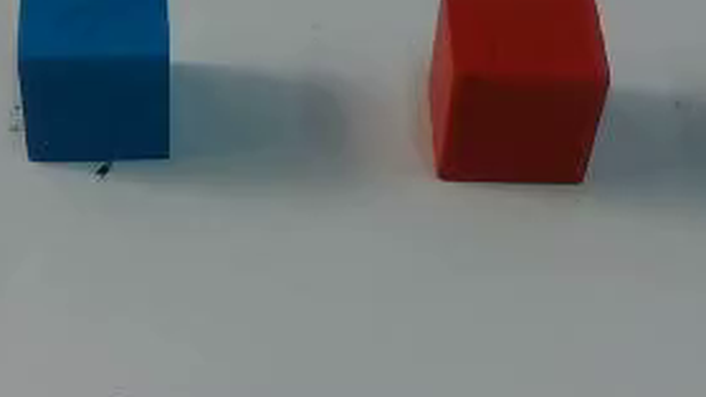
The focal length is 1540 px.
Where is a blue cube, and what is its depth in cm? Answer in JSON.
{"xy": [92, 54], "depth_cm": 48.7}
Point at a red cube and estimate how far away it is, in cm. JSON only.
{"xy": [520, 56], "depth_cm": 48.8}
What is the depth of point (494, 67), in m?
0.485
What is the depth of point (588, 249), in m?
0.499
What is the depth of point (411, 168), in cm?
52.3
